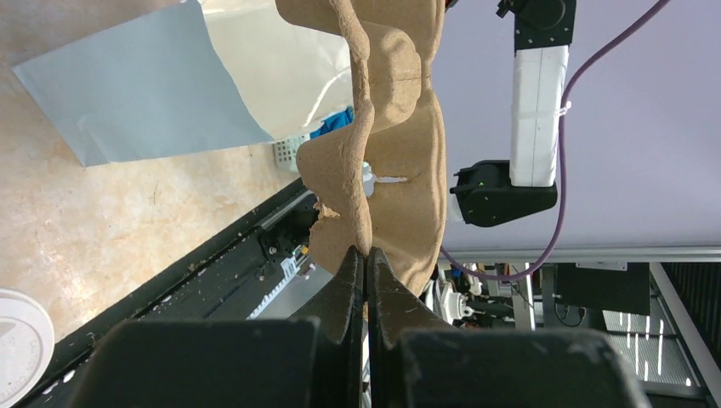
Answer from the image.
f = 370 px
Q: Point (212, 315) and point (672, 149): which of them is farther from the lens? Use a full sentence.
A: When point (212, 315) and point (672, 149) are compared by camera distance, the farther is point (672, 149).
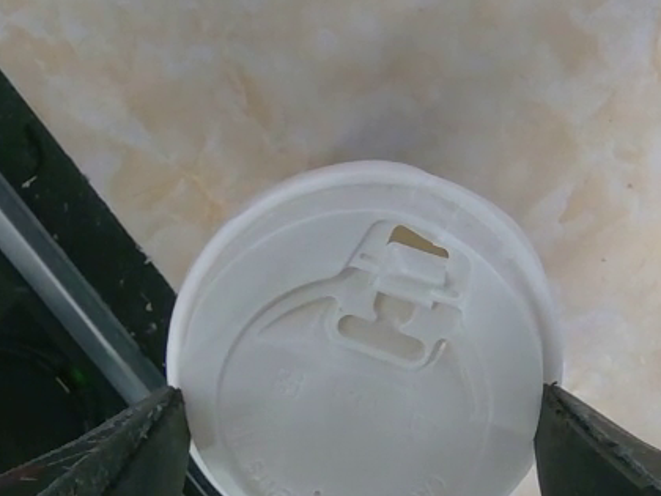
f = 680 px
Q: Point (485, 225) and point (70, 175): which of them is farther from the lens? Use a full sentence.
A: When point (485, 225) and point (70, 175) are compared by camera distance, the farther is point (70, 175).
